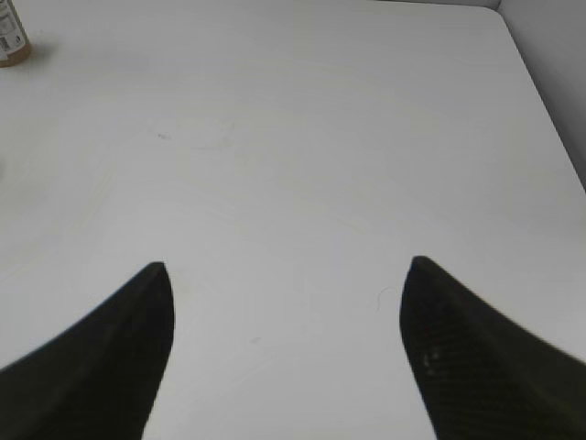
Tell me: the spot at (236,70) or the spot at (538,203), which is nearer the camera? Tell me briefly.
Answer:
The spot at (538,203), I think.
camera to the spot at (213,183) distance pls
In mm, please. Tell me briefly.
Answer:
410 mm from the camera.
Can you tell me which is farther away, the spot at (168,69) or the spot at (462,27)? Tell me briefly.
Answer:
The spot at (462,27) is further away.
How far back from the lens is the spot at (537,282) in mm? Tell me briefly.
Answer:
366 mm or so.
How far is the spot at (236,70) to the spot at (537,282) in mm? Tell me briefly.
Answer:
~366 mm
Is the gap between the camera and the spot at (419,335) smaller than 64 mm?
Answer:
No.
